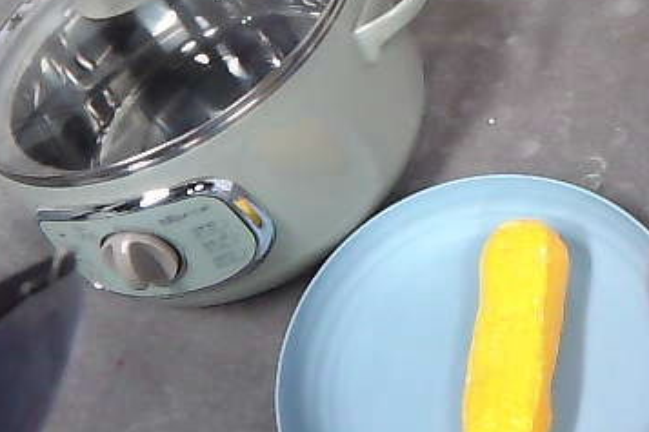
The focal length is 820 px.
To blur out the lid for privacy, which half of the image can stay sharp, right or left? Return JSON.
=> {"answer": "right"}
If someone who confuses left with right were asked to point at the object on the right here, which would they point at, the lid or the corn? Return JSON.
=> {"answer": "the lid"}
If the corn and the steamer were packed into a tray keeping their left-to-right order from the photo, which end would the steamer go in, left or right? Return JSON.
=> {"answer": "left"}
